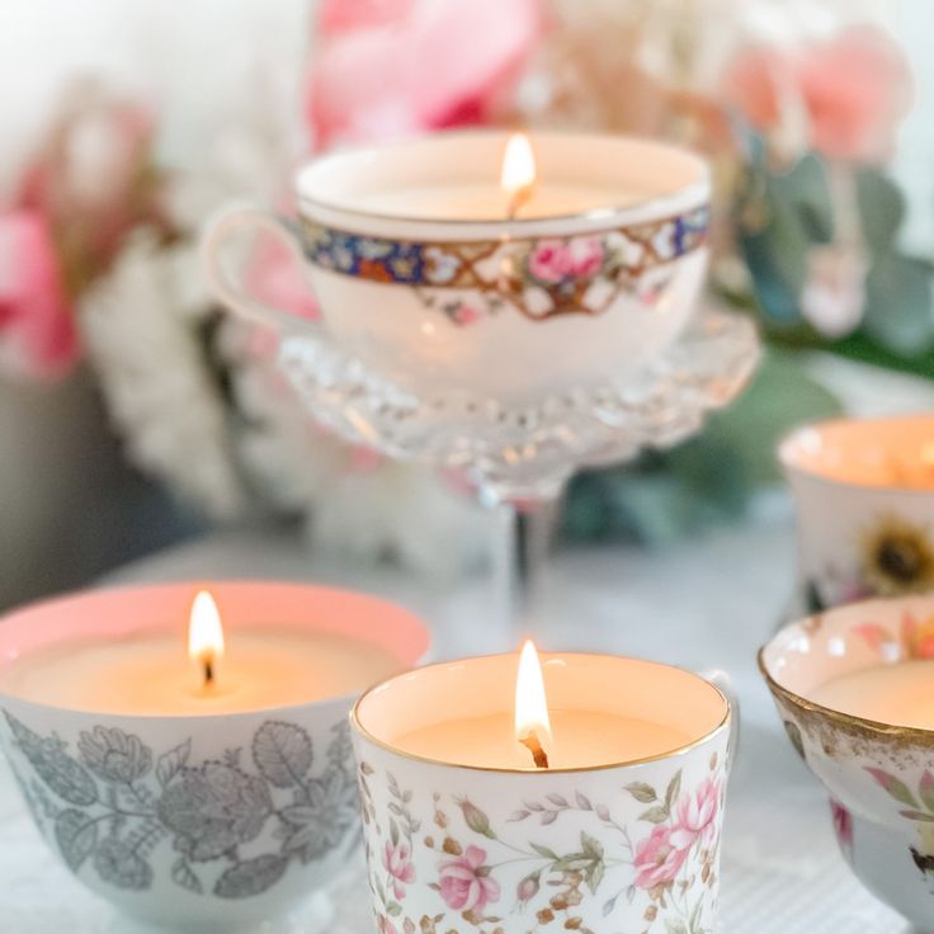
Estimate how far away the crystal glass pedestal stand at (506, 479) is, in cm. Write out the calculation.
Endpoints: (280, 357), (761, 357)
Actual size ≈ 10.8 cm
Size in pixels = 761 - 280 = 481 px
Focal length ≈ 3780 px
Distance from the camera = focal length * actual size / size in pixels = 3780 * 10.8 / 481 = 84.9 cm
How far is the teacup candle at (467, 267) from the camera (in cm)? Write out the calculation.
Endpoints: (302, 263), (708, 263)
Actual size ≈ 8.7 cm
Size in pixels = 708 - 302 = 406 px
Distance from the camera = focal length * actual size / size in pixels = 3780 * 8.7 / 406 = 81.0 cm
